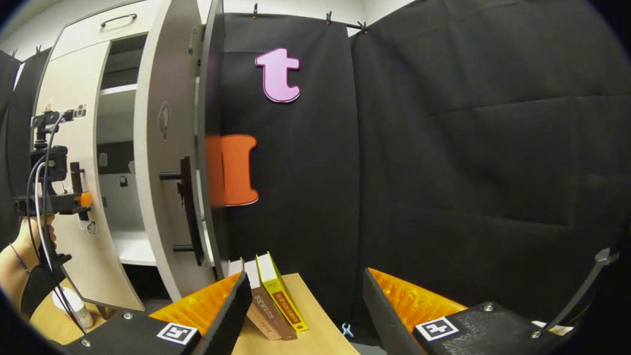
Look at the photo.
<question>distance from camera to the spot at pixel column 485, row 140? Tell me briefly.</question>
<answer>The spot at pixel column 485, row 140 sits about 21.9 in away.</answer>
<question>distance from camera to the spot at pixel column 127, row 267? Tell me briefly.</question>
<answer>The spot at pixel column 127, row 267 sits about 19.8 in away.</answer>
<question>distance from camera to the spot at pixel column 487, row 249? Tell me briefly.</question>
<answer>The spot at pixel column 487, row 249 sits about 21.5 in away.</answer>
<question>distance from camera to the spot at pixel column 268, row 157? Tell me briefly.</question>
<answer>The spot at pixel column 268, row 157 sits about 38.4 in away.</answer>
